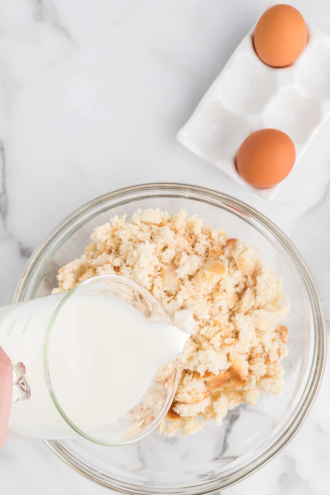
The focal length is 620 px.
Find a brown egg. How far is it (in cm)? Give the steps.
Location: (280, 35)
Edge pixels: (272, 66), (287, 5)
Size in pixels = √((287 - 272)² + (66 - 5)²) = 63 px
Actual size ≈ 5.1 cm
Depth = focal length × actual size / size in pixels = 620 × 5.1 / 63 = 50.2 cm
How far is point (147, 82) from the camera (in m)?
0.533
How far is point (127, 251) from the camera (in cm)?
47.7
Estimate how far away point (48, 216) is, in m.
0.534
